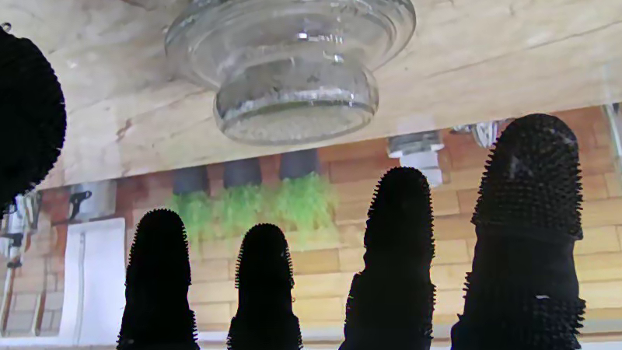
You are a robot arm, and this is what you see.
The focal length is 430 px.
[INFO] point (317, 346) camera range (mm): 504
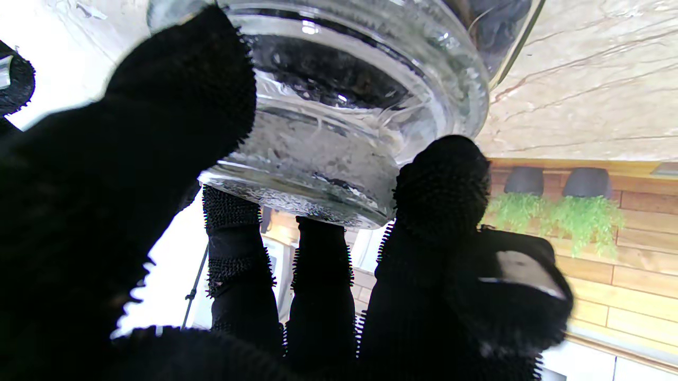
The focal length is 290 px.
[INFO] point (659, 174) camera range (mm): 396
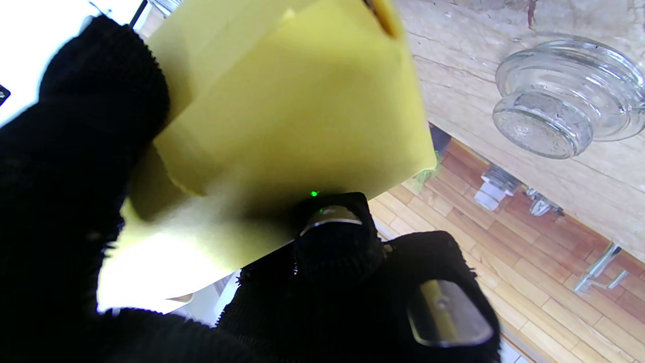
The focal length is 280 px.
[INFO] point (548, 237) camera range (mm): 497
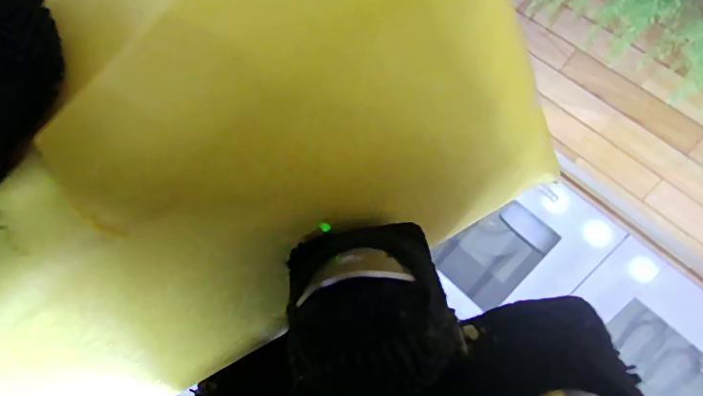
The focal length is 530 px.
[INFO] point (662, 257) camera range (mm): 512
